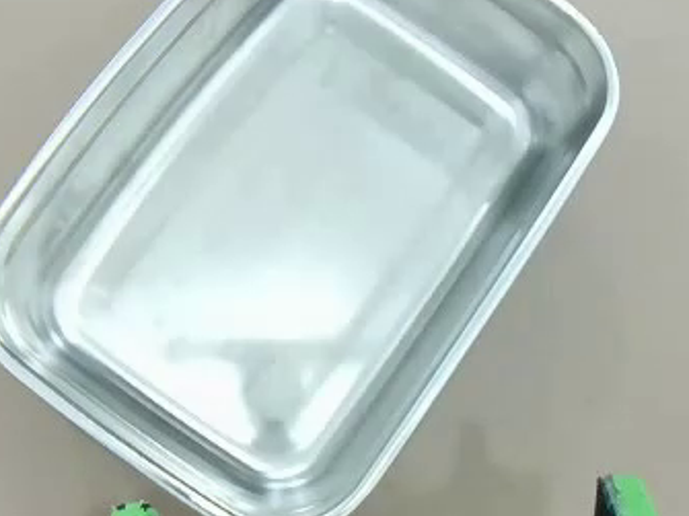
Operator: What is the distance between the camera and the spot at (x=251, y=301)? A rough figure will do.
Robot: 0.25m.
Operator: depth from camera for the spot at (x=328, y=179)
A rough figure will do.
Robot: 0.26m.
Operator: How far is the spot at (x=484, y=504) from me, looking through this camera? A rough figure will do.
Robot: 0.25m.
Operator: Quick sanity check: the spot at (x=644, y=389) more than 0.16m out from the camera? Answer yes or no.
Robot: Yes.
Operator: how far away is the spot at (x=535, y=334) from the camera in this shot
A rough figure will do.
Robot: 0.26m.
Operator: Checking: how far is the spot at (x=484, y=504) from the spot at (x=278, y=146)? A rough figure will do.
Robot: 0.14m.
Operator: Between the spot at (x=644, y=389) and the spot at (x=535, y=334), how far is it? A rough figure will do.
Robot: 0.05m.
